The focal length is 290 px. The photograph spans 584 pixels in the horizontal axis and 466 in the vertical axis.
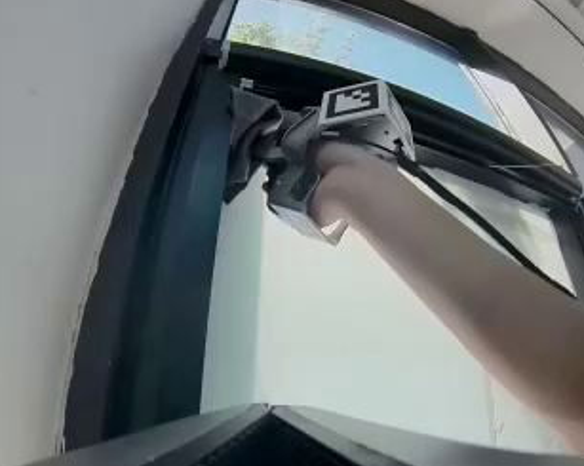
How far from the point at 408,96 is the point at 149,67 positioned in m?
0.367

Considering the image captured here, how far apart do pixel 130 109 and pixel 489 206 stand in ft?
2.087

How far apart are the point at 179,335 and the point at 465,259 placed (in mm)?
212

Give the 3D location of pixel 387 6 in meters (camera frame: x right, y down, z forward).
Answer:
(0.394, -0.911, 0.998)

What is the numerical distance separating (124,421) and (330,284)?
26.1cm

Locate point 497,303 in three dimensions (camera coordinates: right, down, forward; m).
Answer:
(0.138, 0.044, 0.170)

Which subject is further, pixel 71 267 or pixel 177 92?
pixel 177 92

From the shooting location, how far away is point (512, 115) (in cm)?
78.6

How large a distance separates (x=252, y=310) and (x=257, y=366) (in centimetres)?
6.0

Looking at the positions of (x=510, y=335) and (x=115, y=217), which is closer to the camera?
(x=510, y=335)

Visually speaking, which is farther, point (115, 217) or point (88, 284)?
point (115, 217)

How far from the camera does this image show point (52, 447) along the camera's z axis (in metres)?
0.120

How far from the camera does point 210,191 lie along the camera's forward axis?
26.4 cm

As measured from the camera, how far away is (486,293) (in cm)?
17.5

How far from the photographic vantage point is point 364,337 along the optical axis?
32.6 cm

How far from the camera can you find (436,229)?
0.654 feet

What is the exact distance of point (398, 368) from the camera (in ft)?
1.047

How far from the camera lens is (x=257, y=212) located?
1.208 ft

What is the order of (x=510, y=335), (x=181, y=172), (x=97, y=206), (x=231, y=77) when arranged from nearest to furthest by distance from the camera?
(x=510, y=335)
(x=97, y=206)
(x=181, y=172)
(x=231, y=77)

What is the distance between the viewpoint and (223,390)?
253 millimetres

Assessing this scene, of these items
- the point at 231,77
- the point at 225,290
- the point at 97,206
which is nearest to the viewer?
the point at 97,206

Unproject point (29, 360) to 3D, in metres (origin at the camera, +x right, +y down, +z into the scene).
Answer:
(-0.154, 0.073, 0.119)

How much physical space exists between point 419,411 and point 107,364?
0.340 metres
